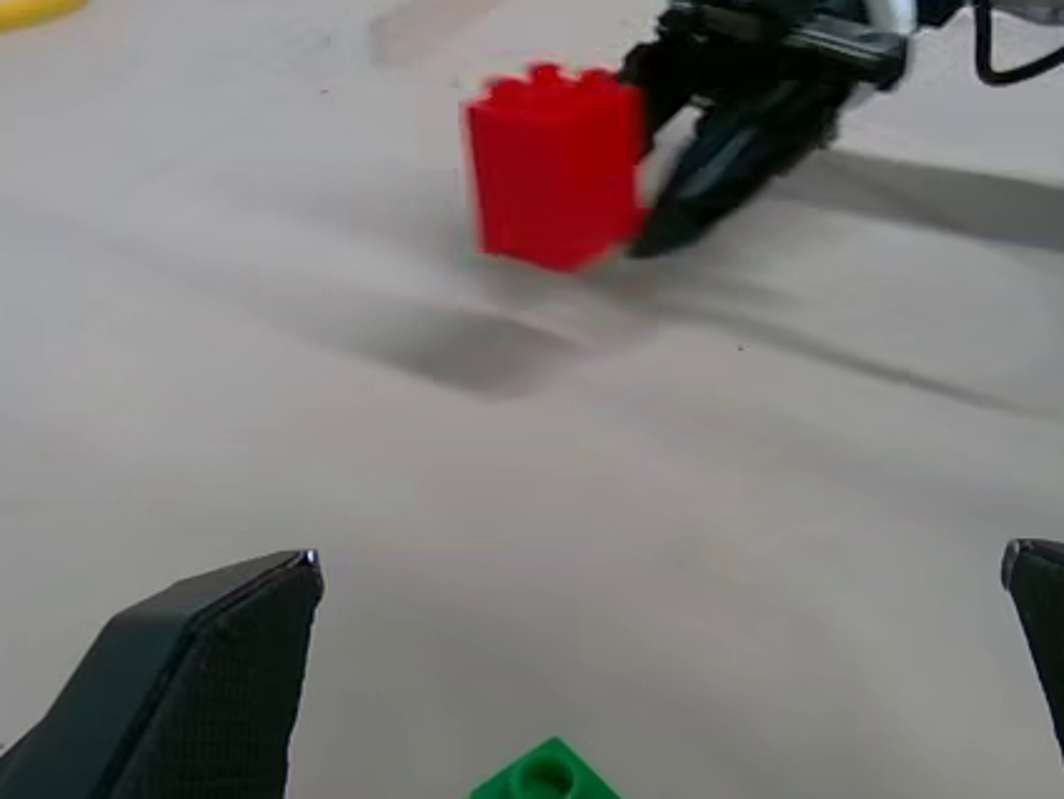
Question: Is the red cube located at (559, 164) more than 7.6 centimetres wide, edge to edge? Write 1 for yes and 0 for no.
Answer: 0

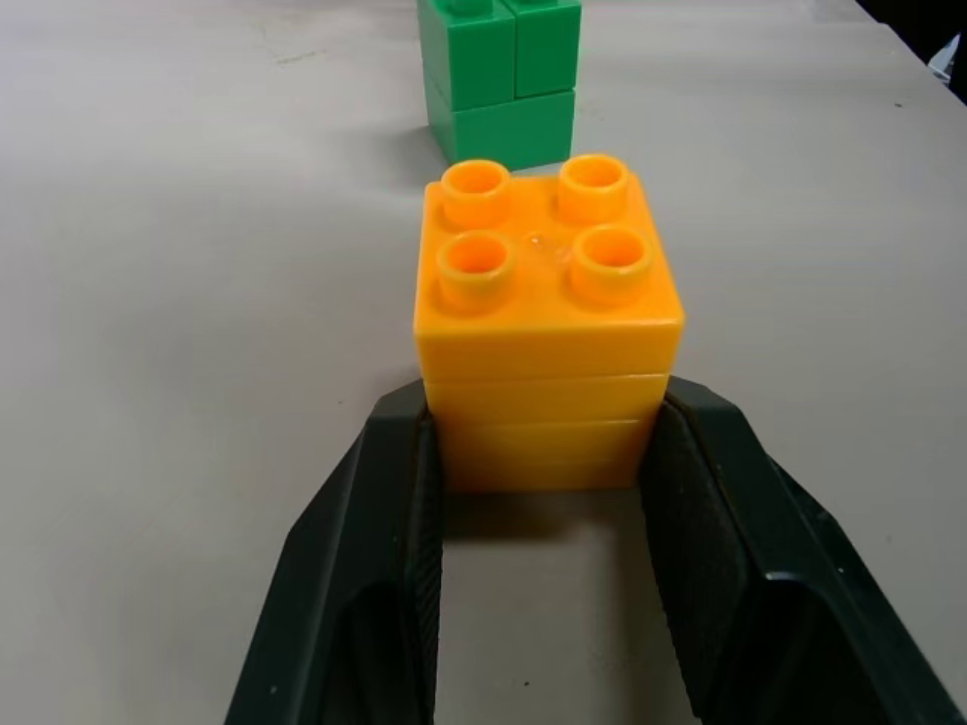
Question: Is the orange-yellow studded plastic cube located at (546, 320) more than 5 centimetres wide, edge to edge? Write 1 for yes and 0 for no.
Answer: 0

